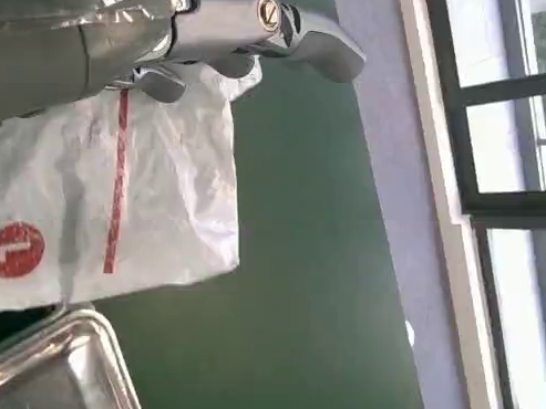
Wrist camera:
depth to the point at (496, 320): 265.1 centimeters.
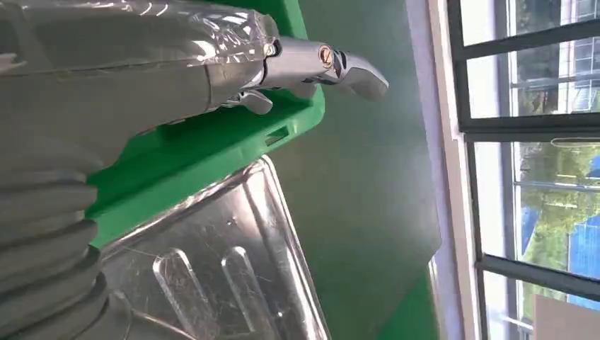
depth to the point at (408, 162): 57.1 centimeters.
